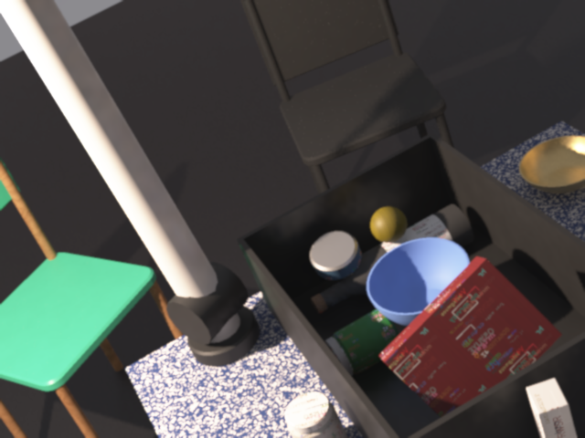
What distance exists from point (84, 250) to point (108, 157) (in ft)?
7.527

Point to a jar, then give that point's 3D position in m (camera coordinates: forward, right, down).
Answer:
(363,341), at (1.627, 0.112, 0.194)

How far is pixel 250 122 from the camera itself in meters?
4.204

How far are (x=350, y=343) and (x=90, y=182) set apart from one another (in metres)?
2.811

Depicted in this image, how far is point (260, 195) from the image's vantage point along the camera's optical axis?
3.738 m

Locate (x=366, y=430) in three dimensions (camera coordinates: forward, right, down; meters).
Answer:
(1.488, 0.106, 0.305)

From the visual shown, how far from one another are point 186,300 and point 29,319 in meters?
1.140

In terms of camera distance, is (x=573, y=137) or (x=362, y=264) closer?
(x=362, y=264)

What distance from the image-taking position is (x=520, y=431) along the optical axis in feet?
4.485

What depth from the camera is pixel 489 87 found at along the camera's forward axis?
381.1 cm

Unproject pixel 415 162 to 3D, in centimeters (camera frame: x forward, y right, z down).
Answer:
(185.1, 22.0, -10.1)

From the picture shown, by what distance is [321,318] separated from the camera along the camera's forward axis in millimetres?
1808

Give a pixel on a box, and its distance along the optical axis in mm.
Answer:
[469, 338], 1450 mm

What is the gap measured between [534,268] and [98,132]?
735mm

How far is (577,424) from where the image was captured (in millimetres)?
1407

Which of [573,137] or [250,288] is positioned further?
[250,288]

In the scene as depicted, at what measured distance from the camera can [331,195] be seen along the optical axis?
181.1 centimetres

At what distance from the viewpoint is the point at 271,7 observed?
308.4 cm

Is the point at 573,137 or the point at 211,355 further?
the point at 573,137
